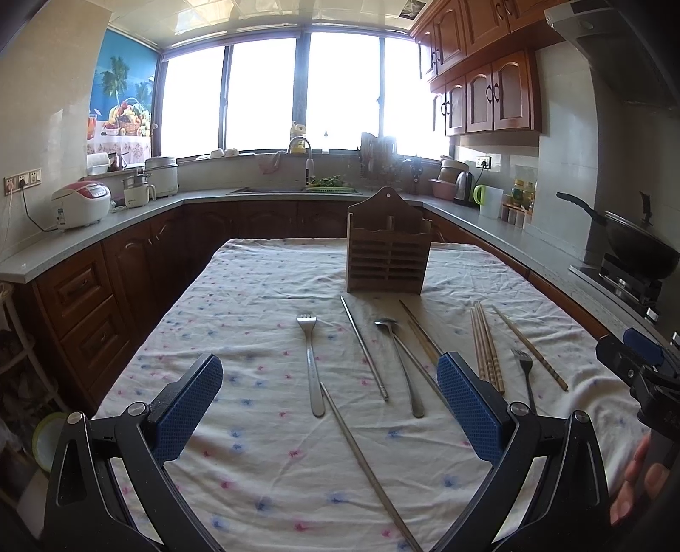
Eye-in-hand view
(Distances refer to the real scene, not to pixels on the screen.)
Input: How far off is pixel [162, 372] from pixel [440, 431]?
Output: 31.5cm
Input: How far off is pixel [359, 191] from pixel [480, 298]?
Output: 128.7cm
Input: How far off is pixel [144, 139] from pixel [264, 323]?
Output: 233.4cm
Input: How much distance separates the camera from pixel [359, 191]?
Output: 159.4cm
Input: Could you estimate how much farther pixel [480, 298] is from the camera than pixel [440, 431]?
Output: 25.0cm
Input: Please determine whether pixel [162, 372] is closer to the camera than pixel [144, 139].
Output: yes
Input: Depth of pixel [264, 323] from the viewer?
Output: 36.7cm
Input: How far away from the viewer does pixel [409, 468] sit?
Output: 17.3cm
